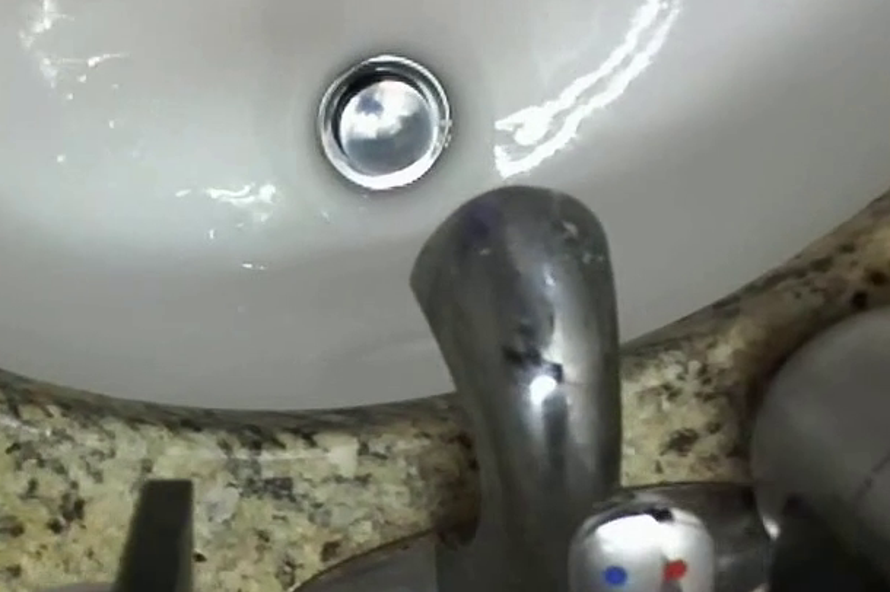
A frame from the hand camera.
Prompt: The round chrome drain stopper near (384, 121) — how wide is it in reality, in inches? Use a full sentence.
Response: A grasp on the round chrome drain stopper near (384, 121) requires a jaw opening of about 1.5 in.

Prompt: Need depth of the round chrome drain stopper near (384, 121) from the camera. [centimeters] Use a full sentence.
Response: The round chrome drain stopper near (384, 121) is at a depth of 30.2 cm.

